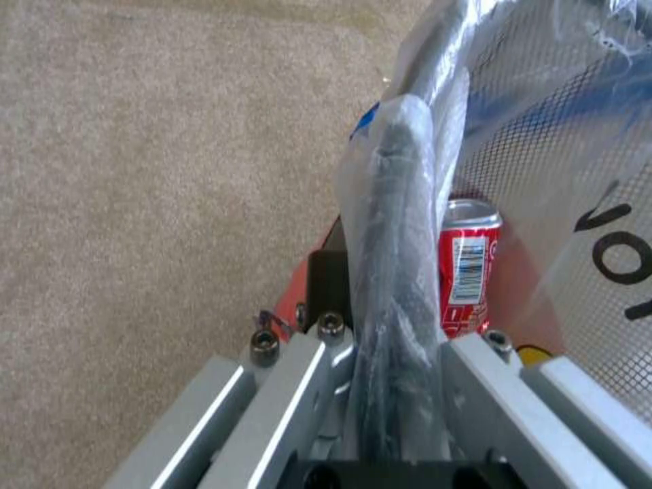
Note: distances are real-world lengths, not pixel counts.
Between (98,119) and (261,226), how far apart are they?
0.224 metres

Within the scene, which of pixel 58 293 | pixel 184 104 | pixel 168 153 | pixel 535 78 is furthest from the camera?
pixel 184 104

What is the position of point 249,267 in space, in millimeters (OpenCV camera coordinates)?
(-86, 20, 374)

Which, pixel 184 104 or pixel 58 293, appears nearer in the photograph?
pixel 58 293

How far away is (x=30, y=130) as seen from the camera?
14.73 inches

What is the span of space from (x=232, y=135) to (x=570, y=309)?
15.35 inches

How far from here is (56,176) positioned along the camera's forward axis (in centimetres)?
36.1

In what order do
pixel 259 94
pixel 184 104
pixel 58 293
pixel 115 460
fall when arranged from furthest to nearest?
pixel 259 94 > pixel 184 104 > pixel 58 293 > pixel 115 460

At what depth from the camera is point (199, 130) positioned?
16.99 inches

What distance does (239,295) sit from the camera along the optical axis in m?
0.359

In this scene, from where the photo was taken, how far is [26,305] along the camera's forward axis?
1.003 feet

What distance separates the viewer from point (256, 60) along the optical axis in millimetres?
510

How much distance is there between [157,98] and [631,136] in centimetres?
47.4

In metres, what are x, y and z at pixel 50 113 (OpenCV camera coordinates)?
(-0.327, -0.116, 0.389)

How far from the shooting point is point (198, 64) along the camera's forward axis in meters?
0.477

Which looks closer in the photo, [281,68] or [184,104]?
[184,104]

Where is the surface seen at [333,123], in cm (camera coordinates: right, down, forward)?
(1.2, -13.4, 49.6)

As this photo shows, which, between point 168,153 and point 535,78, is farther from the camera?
point 168,153

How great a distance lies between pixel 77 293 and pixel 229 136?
219mm

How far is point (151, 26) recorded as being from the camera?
1.592ft

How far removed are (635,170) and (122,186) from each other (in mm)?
440

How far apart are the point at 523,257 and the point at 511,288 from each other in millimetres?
18

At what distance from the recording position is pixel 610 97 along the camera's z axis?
0.524 feet
